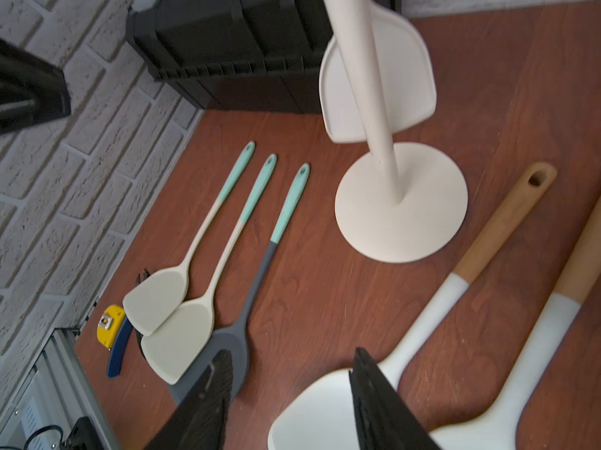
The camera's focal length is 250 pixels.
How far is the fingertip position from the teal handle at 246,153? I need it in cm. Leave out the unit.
37.2

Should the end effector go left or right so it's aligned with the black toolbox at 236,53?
left

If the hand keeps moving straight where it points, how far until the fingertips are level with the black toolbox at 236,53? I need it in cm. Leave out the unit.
33.7

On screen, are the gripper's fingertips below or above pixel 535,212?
below

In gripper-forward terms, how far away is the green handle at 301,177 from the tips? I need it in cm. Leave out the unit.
27.8

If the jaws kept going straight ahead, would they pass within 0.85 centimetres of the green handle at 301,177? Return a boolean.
false

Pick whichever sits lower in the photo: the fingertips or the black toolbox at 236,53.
the fingertips

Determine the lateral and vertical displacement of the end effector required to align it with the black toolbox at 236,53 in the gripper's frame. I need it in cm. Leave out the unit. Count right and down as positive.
[-7.9, -12.4]

